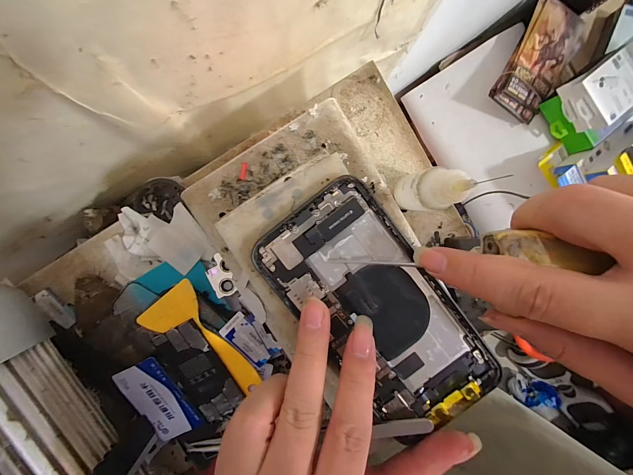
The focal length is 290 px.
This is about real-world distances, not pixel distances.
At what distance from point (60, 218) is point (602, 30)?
1.174 meters

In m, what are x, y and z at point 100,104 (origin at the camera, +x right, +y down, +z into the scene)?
(-0.165, -0.102, 0.219)

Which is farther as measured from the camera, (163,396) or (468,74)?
(468,74)

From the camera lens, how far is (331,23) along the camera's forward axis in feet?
0.949

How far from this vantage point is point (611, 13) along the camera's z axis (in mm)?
690

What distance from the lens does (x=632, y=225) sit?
103mm

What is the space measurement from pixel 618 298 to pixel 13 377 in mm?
346

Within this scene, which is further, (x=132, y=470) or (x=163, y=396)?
(x=163, y=396)

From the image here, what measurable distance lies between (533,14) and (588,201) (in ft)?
2.509

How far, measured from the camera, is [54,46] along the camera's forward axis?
0.542 feet

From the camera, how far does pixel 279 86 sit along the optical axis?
1.157 ft

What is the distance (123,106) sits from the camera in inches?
9.18

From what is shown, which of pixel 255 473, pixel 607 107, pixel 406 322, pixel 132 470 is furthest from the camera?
pixel 607 107

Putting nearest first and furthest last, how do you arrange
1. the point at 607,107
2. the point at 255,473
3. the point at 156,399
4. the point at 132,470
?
the point at 255,473 → the point at 132,470 → the point at 156,399 → the point at 607,107

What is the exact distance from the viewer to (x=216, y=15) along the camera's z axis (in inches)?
8.16

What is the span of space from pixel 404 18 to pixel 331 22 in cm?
14.2

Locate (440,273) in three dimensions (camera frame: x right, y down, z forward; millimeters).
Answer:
(60, 17, 138)

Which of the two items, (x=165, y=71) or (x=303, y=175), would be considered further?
(x=165, y=71)

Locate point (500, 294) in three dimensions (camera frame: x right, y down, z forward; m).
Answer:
(0.078, 0.024, 0.120)

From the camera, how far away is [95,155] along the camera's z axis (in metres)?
0.284

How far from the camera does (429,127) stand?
757mm

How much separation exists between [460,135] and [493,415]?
66.0 centimetres

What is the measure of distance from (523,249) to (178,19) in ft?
0.816
